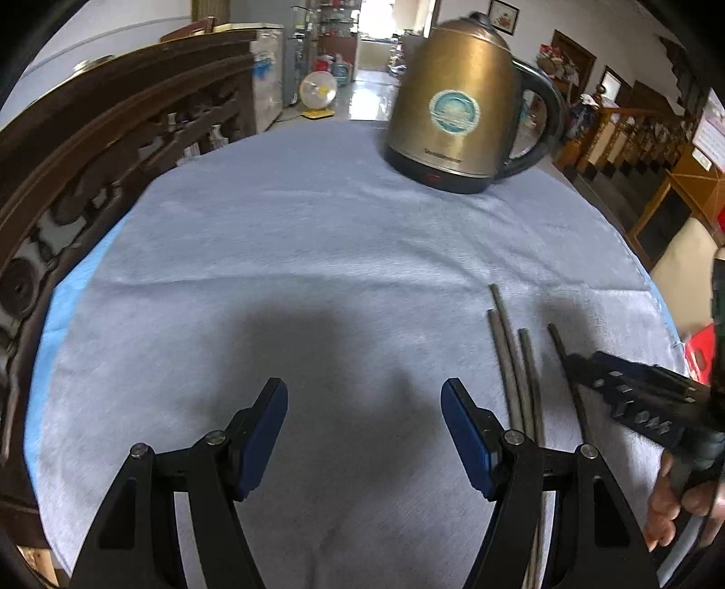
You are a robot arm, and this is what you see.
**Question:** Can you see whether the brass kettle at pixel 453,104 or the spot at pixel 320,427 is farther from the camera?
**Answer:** The brass kettle at pixel 453,104.

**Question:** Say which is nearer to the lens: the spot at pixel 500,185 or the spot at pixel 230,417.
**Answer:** The spot at pixel 230,417.

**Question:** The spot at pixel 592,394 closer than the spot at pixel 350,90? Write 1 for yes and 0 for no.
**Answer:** 1

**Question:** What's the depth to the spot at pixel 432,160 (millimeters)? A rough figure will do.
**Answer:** 286 millimeters.

